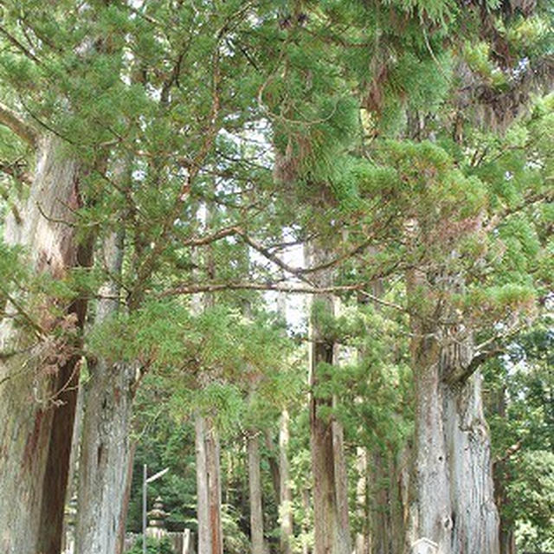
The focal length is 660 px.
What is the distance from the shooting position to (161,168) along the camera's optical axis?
360 cm

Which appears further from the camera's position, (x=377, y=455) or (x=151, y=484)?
(x=151, y=484)

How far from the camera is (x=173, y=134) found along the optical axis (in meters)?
3.38

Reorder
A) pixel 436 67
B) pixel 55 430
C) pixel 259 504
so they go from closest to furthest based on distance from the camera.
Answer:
1. pixel 436 67
2. pixel 55 430
3. pixel 259 504

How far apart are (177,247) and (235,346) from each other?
0.88 m

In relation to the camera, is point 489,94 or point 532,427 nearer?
point 489,94

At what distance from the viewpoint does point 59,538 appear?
454cm

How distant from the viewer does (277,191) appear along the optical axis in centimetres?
384

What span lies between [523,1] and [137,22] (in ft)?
6.49

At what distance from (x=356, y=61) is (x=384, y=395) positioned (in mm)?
6402

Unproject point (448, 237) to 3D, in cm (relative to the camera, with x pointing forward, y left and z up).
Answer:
(352, -91, 21)

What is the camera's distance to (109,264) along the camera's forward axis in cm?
470

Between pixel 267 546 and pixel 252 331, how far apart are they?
16021 mm

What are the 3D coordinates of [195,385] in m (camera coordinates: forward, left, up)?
(3.51, 0.43, -0.58)

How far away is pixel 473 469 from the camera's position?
637cm

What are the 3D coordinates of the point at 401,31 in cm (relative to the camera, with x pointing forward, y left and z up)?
(274, -51, 101)

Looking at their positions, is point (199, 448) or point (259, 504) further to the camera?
point (259, 504)

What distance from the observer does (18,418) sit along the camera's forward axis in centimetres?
421

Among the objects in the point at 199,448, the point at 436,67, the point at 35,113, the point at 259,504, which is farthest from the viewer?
the point at 259,504

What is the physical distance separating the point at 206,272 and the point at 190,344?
1.65 m

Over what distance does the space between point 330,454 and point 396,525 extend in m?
3.70

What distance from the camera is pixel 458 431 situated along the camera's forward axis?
254 inches

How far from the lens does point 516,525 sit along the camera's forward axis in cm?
1384
